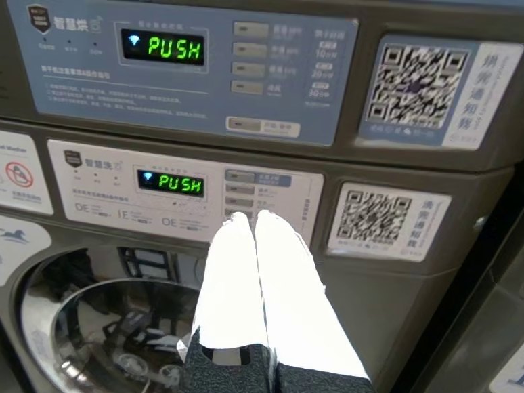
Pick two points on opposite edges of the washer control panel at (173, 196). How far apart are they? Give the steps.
Real size ≈ 27.9 cm
Edge pixels: (57, 181), (316, 215)
Size in pixels = √((316 − 57)² + (215 − 181)²) = 261 px
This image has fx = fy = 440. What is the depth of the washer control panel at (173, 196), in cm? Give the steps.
Distance = focal length × real size / size in pixels = 440 × 27.9 / 261 = 47.0 cm
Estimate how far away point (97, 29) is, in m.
0.361
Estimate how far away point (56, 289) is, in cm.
64.2
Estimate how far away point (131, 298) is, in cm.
62.3
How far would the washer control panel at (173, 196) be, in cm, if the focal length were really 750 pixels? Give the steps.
Distance = focal length × real size / size in pixels = 750 × 27.9 / 261 = 80.2 cm
